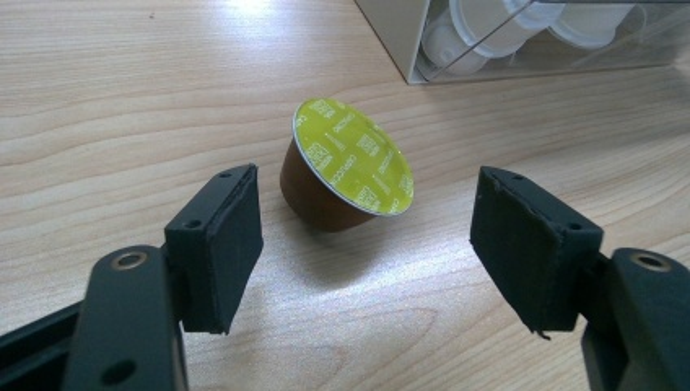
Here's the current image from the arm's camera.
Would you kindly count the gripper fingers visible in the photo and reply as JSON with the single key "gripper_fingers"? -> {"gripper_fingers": 2}
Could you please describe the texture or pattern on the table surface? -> Light wood grain
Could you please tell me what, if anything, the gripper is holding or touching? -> Nothing; its jaws are open.
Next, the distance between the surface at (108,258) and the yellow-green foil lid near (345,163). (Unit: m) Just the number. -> 0.07
